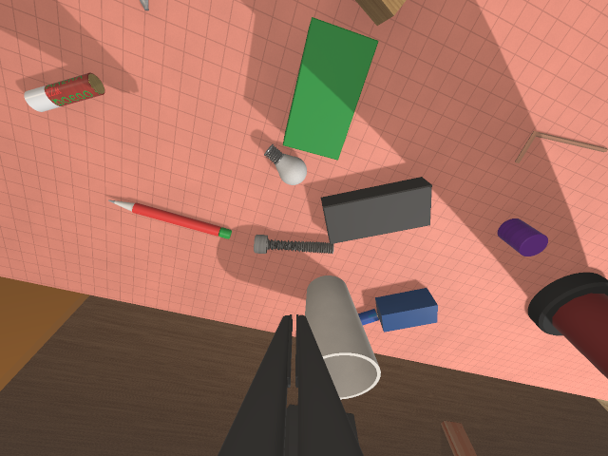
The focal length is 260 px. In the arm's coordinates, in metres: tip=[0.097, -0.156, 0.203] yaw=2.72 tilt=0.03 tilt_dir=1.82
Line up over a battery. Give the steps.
Battery: at (65, 92)
Spot straight below the gripper: (294, 201)
Offset right in the picture ≈ -0.157 m
Offset up in the picture ≈ 0.094 m
Picture right, in the arm's axes = (cos(yaw), sin(yaw)) = (cos(2.72), sin(2.72)) = (-0.912, 0.409)
Picture up, in the arm's axes = (-sin(yaw), cos(yaw)) = (-0.409, -0.912)
Move = offset right × picture right + offset up × picture up = -0.157 × (-0.912, 0.409) + 0.094 × (-0.409, -0.912) = (0.105, -0.150) m
Target = tip + move = (0.097, -0.156) + (0.105, -0.150) = (0.202, -0.306) m
Distance to move = √(0.105² + (-0.150)²) = 0.183 m
Lined up before moving (within 0.02 m)? 0.183 ≥ 0.02, so no
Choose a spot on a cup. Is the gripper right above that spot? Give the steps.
Cup: at (341, 336)
Spot straight below the gripper: (294, 201)
Offset right in the picture ≈ 0.036 m
Offset up in the picture ≈ -0.083 m
Picture right, in the arm's axes = (cos(yaw), sin(yaw)) = (cos(2.72), sin(2.72)) = (-0.912, 0.409)
Picture up, in the arm's axes = (-sin(yaw), cos(yaw)) = (-0.409, -0.912)
Move = offset right × picture right + offset up × picture up = 0.036 × (-0.912, 0.409) + (-0.083) × (-0.409, -0.912) = (0.001, 0.090) m
Target = tip + move = (0.097, -0.156) + (0.001, 0.090) = (0.098, -0.066) m
Distance to move = √(0.001² + 0.090²) = 0.090 m
Lined up (within 0.02 m)? 0.090 ≥ 0.02, so no
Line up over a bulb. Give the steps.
Bulb: at (287, 166)
Spot straight below the gripper: (294, 201)
Offset right in the picture ≈ -0.005 m
Offset up in the picture ≈ 0.040 m
Picture right, in the arm's axes = (cos(yaw), sin(yaw)) = (cos(2.72), sin(2.72)) = (-0.912, 0.409)
Picture up, in the arm's axes = (-sin(yaw), cos(yaw)) = (-0.409, -0.912)
Move = offset right × picture right + offset up × picture up = -0.005 × (-0.912, 0.409) + 0.040 × (-0.409, -0.912) = (-0.012, -0.039) m
Target = tip + move = (0.097, -0.156) + (-0.012, -0.039) = (0.085, -0.195) m
Distance to move = √((-0.012)² + (-0.039)²) = 0.041 m
Lined up before moving (within 0.02 m)? 0.041 ≥ 0.02, so no
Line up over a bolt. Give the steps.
Bolt: at (304, 245)
Spot straight below the gripper: (294, 201)
Offset right in the picture ≈ 0.009 m
Offset up in the picture ≈ -0.042 m
Picture right, in the arm's axes = (cos(yaw), sin(yaw)) = (cos(2.72), sin(2.72)) = (-0.912, 0.409)
Picture up, in the arm's axes = (-sin(yaw), cos(yaw)) = (-0.409, -0.912)
Move = offset right × picture right + offset up × picture up = 0.009 × (-0.912, 0.409) + (-0.042) × (-0.409, -0.912) = (0.009, 0.042) m
Target = tip + move = (0.097, -0.156) + (0.009, 0.042) = (0.106, -0.114) m
Distance to move = √(0.009² + 0.042²) = 0.043 m
Lined up before moving (within 0.02 m)? 0.043 ≥ 0.02, so no
